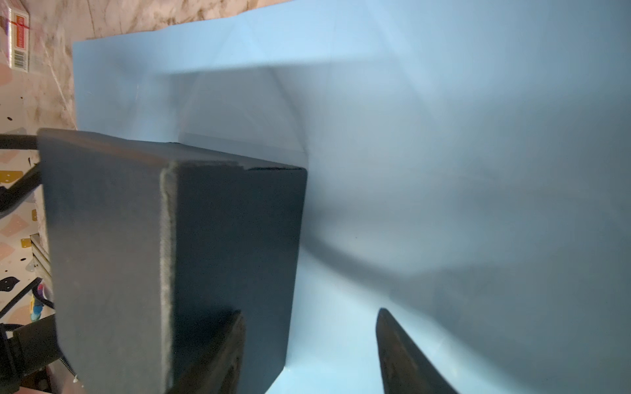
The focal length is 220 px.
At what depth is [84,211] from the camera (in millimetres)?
94

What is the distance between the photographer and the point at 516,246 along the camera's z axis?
0.270 feet

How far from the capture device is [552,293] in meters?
0.079

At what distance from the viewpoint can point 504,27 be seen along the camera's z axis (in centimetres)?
7.7

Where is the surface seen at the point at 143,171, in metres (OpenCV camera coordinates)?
(-0.049, -0.006, 0.064)

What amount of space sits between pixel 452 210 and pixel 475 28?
0.065 m

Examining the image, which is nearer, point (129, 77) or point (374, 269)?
point (374, 269)

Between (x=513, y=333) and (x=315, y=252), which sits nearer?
(x=513, y=333)

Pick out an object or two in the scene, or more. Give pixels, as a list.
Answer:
- red card pack [18,41]

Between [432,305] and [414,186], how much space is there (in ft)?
0.166

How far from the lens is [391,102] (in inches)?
3.87

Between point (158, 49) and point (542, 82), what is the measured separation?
9.57 inches

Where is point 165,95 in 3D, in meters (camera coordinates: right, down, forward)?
(-0.121, -0.078, 0.184)

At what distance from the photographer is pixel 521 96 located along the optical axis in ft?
0.254

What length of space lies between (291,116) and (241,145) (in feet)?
0.140

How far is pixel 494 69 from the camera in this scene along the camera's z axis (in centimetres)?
8.0

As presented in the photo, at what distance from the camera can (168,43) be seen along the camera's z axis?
17.5 centimetres

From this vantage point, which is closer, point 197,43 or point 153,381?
point 153,381
